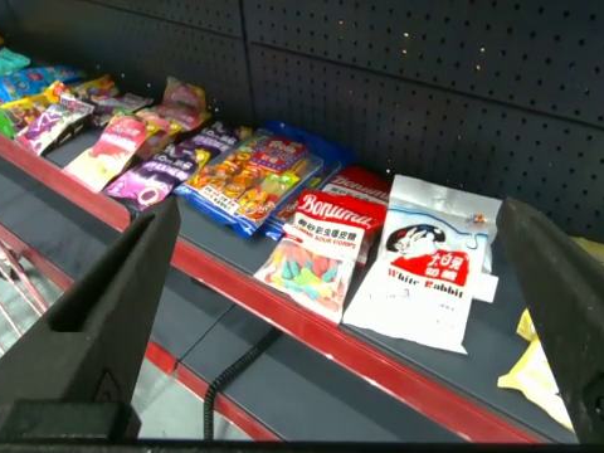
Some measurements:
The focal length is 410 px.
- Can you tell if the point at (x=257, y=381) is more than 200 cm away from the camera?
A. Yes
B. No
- B
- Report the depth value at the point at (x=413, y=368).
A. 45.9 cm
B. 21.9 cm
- A
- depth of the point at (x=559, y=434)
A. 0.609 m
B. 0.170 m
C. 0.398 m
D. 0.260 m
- C
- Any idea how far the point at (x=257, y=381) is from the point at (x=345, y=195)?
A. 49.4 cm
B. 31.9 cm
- A
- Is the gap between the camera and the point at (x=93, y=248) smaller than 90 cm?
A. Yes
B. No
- B
